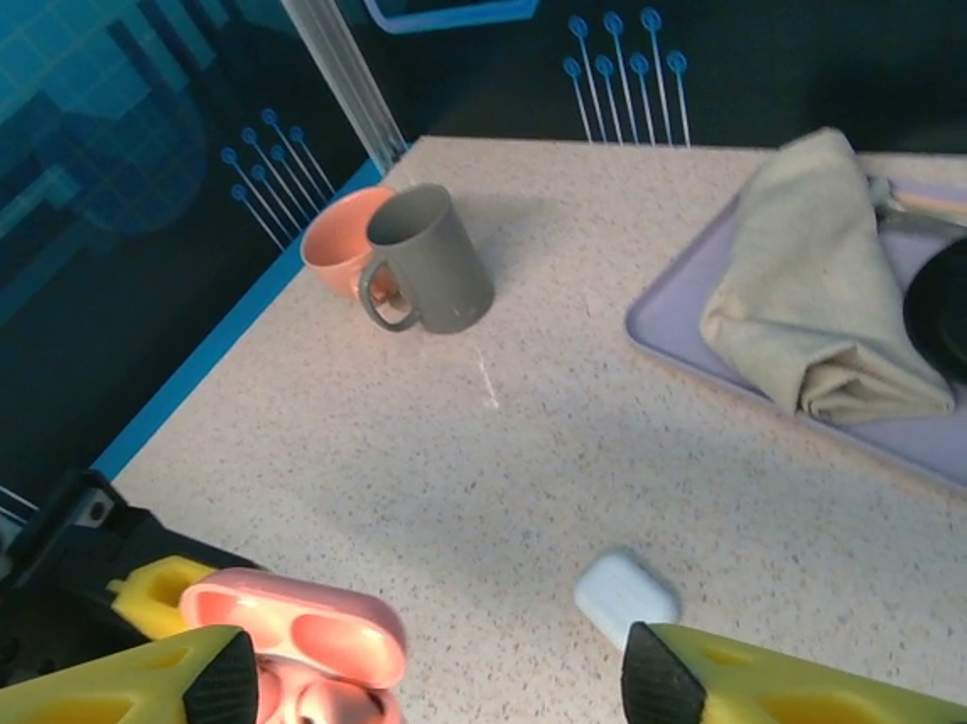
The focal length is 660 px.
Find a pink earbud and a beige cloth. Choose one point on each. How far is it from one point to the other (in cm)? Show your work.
Pink earbud: at (334, 713), depth ≈ 14.7 cm
Beige cloth: at (804, 313), depth ≈ 45.2 cm
Difference across the image ≈ 31.1 cm
Depth difference = 45.2 - 14.7 = 30.5 cm
Distance = sqrt(difference across the image^2 + depth difference^2) = sqrt(31.1^2 + 30.5^2) = 43.6 cm
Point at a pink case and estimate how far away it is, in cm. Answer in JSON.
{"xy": [313, 632], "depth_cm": 15.7}
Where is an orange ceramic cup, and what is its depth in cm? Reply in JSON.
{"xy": [334, 248], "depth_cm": 70.4}
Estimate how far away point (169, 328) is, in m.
0.797
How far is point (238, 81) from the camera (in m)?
0.771
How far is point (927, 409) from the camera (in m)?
0.389
